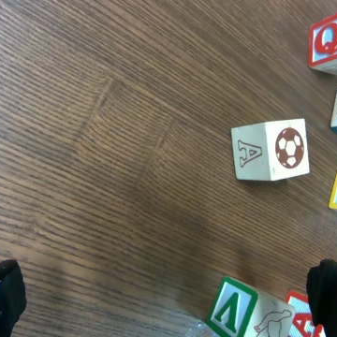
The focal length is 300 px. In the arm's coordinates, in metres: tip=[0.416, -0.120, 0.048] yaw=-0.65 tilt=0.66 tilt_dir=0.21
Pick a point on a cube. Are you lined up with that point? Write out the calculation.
Cube: pixel (270, 149)
Going straight down, the gripper lands at: (114, 240)
Error right in the image: about 0.072 m
Error up in the image: about 0.046 m
Image right, in the arm's axes = (cos(yaw), sin(yaw)) = (cos(-0.65), sin(-0.65)) = (0.796, -0.605)
Image up, in the arm's axes = (-sin(yaw), cos(yaw)) = (0.605, 0.796)
Move = error right * image right + error up * image up = 0.072 * (0.796, -0.605) + 0.046 * (0.605, 0.796) = (0.085, -0.007) m
New position = tip + move = (0.416, -0.120) + (0.085, -0.007) = (0.501, -0.127) m
Distance to move = sqrt(0.085^2 + (-0.007)^2) = 0.085 m
Lined up (within 0.02 m)? 0.085 >= 0.02, so no
